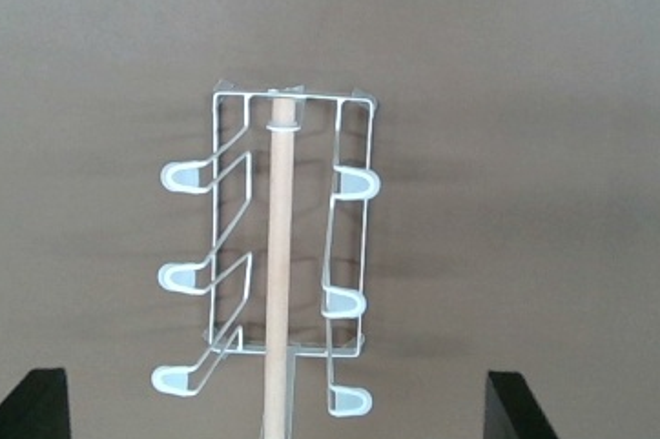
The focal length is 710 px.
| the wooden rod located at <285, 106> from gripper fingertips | 26.9 centimetres |
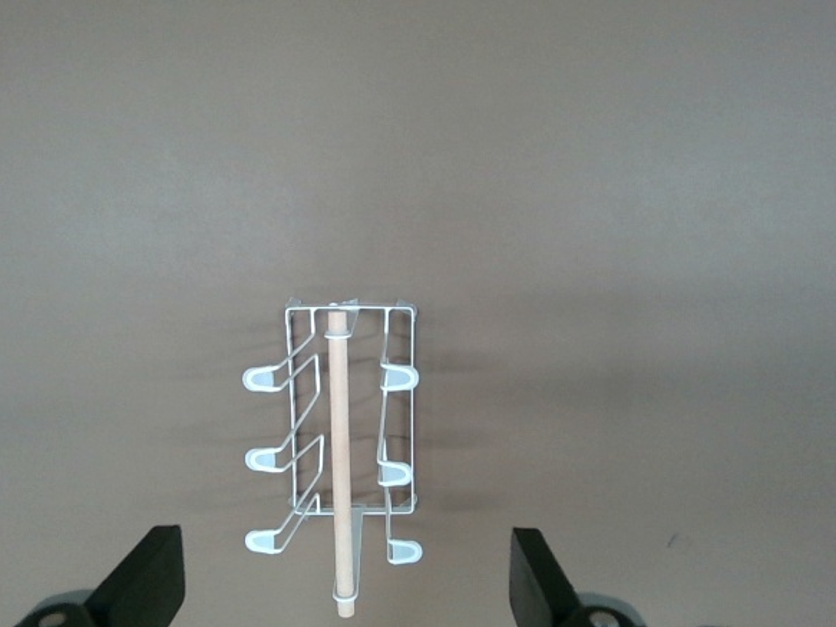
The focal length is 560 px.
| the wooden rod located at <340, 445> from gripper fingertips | 26.0 centimetres |
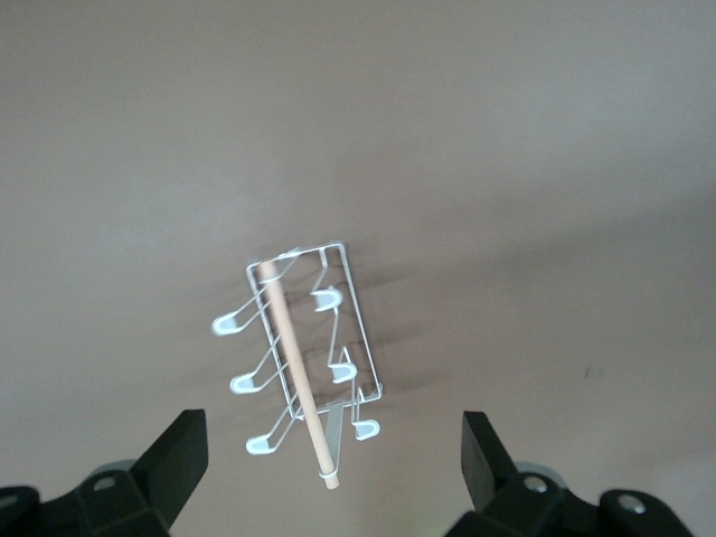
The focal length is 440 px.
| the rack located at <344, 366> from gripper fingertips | 28.6 centimetres |
